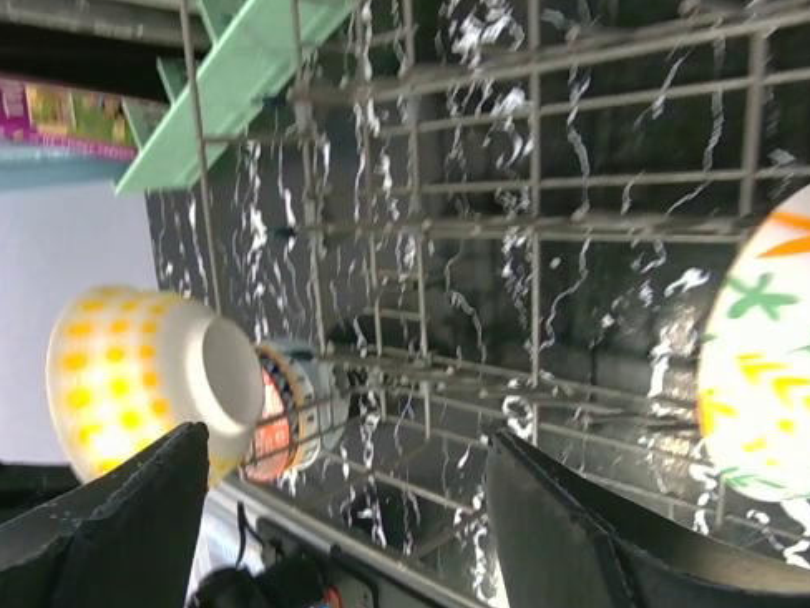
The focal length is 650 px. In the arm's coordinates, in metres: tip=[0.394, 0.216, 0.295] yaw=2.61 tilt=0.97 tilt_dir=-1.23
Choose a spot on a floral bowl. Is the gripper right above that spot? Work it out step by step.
Floral bowl: at (799, 364)
Spot straight below the gripper: (758, 271)
Error right in the image ~ 0.057 m
Error up in the image ~ 0.000 m
Image right, in the arm's axes = (cos(yaw), sin(yaw)) = (cos(2.61), sin(2.61)) = (-0.862, 0.507)
Image up, in the arm's axes = (-sin(yaw), cos(yaw)) = (-0.507, -0.862)
Move = error right * image right + error up * image up = 0.057 * (-0.862, 0.507) + 0.000 * (-0.507, -0.862) = (-0.049, 0.029) m
New position = tip + move = (0.394, 0.216) + (-0.049, 0.029) = (0.345, 0.245) m
Length of the move = sqrt((-0.049)**2 + 0.029**2) = 0.057 m
Lined up (within 0.02 m)? 0.057 >= 0.02, so no
